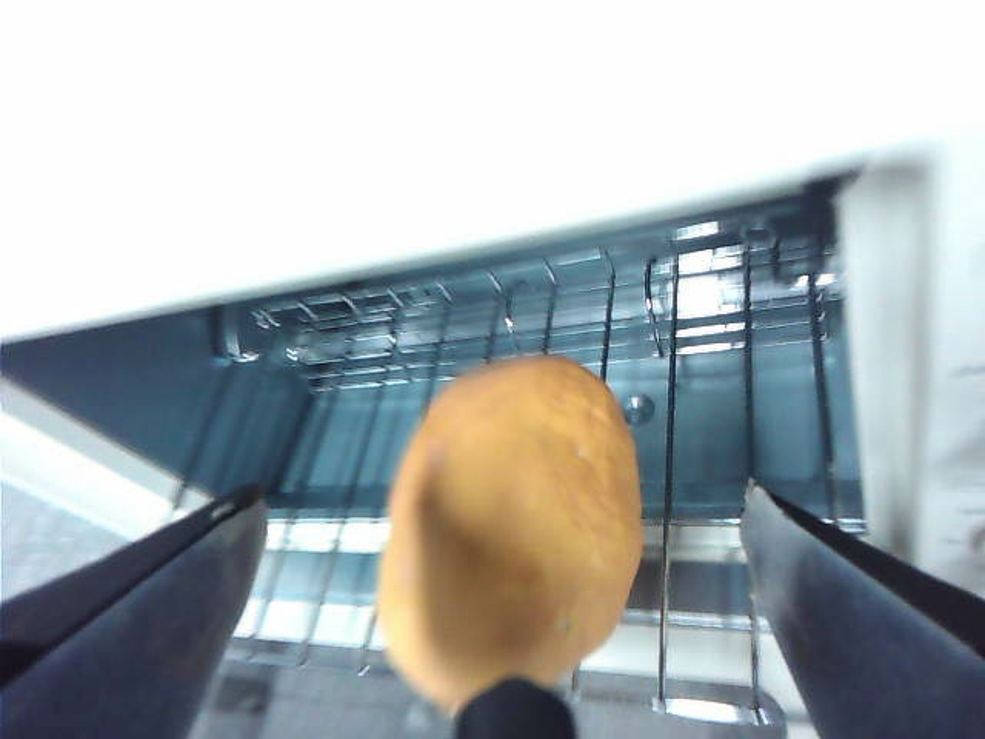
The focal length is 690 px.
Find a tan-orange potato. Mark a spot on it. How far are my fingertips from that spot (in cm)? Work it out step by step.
Where the fingertips would meet: at (504, 501), depth ≈ 13.4 cm
Tan-orange potato: at (511, 558), depth ≈ 13.7 cm
Ahead = object depth − fingertip depth = 13.7 − 13.4 = 0.3 cm
Right of the fingertips ≈ 0.1 cm
Down from the fingertips ≈ 1.2 cm
Distance = √(ahead² + right² + down²) = √(0.3² + 0.1² + 1.2²) = 1.2 cm
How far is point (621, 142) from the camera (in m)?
0.10
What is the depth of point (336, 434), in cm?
33.1
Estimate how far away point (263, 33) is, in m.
0.11
